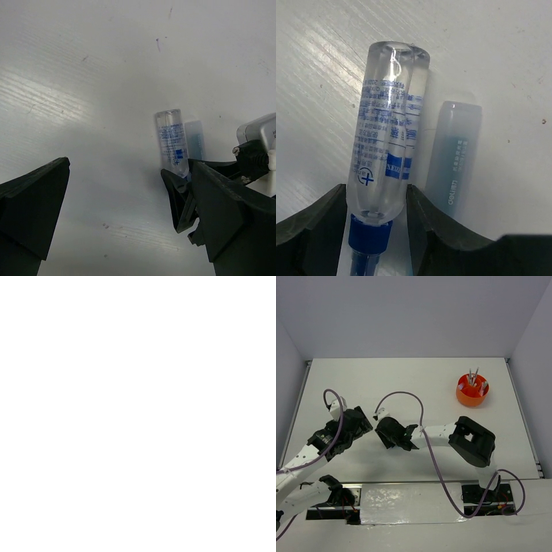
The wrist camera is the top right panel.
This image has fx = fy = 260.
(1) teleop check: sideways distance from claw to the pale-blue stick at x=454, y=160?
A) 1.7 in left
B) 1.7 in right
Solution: B
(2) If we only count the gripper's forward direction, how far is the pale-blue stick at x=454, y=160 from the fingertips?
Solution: 0.4 in
